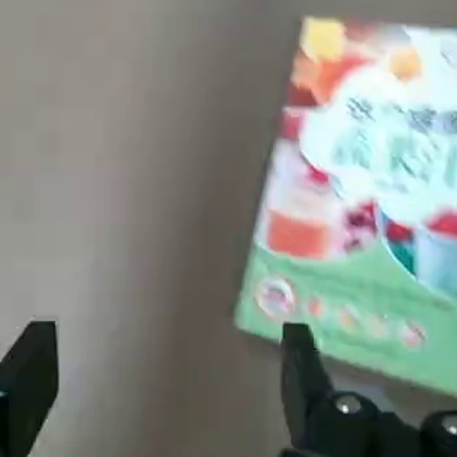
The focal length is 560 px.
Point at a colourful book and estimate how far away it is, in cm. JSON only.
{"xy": [389, 236], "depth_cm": 38.6}
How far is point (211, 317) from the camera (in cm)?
42.3
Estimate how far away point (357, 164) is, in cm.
40.1
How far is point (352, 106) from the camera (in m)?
0.410
